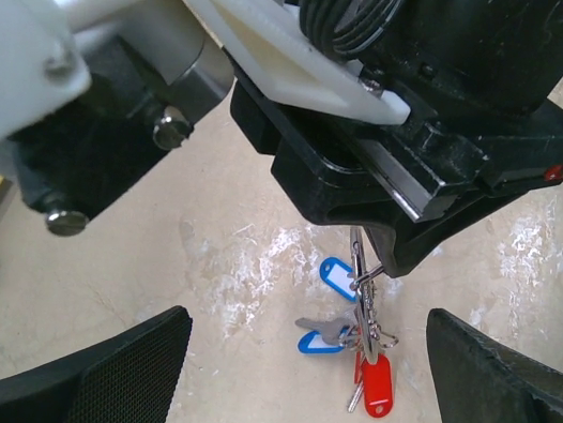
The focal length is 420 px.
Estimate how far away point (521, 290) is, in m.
0.332
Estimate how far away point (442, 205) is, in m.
0.083
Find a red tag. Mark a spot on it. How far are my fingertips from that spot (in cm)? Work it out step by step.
Where the fingertips would meet: at (307, 320), depth ~ 14.8 cm
Red tag: at (377, 383), depth ~ 30.8 cm
Forward = object depth - fingertip depth = 30.8 - 14.8 = 16.0 cm
Right of the fingertips ~ 4.3 cm
Down from the fingertips ~ 7.4 cm
Total distance = sqrt(forward**2 + right**2 + down**2) = sqrt(16.0**2 + 4.3**2 + 7.4**2) = 18.1 cm
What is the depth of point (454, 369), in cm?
11.8
